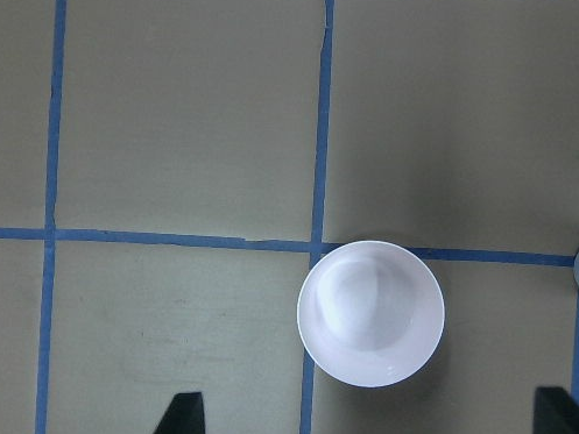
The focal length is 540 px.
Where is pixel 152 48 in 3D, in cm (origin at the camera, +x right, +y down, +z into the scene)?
(-12.2, -15.1, 48.8)

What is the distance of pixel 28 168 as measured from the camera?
1.642 ft

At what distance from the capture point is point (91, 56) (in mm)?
493

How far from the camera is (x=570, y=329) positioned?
18.34 inches

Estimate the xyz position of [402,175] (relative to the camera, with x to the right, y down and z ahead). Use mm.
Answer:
(100, -37, 473)

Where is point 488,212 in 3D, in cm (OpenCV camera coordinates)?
(17.6, -0.4, 46.8)

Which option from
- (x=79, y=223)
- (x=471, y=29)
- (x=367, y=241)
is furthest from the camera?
(x=79, y=223)

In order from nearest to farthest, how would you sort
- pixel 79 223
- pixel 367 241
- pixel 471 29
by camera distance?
1. pixel 367 241
2. pixel 471 29
3. pixel 79 223

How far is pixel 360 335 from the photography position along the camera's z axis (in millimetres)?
480

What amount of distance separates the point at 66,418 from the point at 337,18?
434 millimetres

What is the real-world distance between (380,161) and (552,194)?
0.508 ft

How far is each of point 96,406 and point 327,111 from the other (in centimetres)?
33.9

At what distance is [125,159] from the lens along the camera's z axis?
1.618 feet

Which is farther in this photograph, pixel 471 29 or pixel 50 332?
pixel 50 332

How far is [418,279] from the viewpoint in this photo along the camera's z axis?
0.45 m

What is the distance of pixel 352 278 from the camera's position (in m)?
0.48

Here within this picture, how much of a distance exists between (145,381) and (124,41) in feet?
1.00

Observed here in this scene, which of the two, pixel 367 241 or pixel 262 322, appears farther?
pixel 262 322

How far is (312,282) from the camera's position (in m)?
0.46

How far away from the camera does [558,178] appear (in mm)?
462

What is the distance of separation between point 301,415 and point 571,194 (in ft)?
1.02

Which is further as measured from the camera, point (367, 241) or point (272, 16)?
point (272, 16)

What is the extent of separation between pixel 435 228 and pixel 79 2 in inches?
14.79
